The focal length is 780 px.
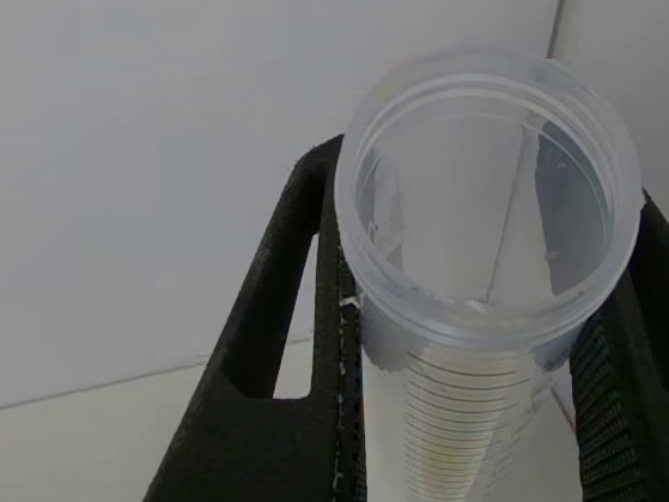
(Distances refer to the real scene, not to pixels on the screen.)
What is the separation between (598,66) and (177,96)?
129 mm

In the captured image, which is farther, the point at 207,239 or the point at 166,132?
the point at 207,239

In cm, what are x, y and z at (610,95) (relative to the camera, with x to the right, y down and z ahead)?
(8.5, -4.8, 23.1)

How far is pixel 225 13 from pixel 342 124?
59mm

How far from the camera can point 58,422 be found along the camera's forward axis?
0.319m

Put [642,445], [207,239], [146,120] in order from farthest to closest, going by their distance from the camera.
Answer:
[207,239], [146,120], [642,445]

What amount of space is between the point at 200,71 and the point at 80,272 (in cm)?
9.1

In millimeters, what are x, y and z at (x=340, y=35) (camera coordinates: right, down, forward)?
(2, -66, 233)

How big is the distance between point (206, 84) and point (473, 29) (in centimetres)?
8.6

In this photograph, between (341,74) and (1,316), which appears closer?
(341,74)

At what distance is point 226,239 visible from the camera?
285 mm

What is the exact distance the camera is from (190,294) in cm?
30.2

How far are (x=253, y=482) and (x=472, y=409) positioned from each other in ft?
0.148

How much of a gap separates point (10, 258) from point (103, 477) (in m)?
0.093

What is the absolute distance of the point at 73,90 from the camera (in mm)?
224

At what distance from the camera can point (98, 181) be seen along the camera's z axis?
25.0cm

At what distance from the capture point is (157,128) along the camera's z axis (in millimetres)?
241

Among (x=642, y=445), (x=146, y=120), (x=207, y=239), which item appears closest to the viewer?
(x=642, y=445)

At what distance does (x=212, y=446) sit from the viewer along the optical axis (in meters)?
0.078

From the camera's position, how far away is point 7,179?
24.0cm

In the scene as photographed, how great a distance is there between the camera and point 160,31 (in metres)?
0.217

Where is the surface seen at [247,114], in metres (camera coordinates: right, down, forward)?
(-0.027, -0.043, 0.246)

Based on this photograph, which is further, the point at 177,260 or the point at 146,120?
the point at 177,260
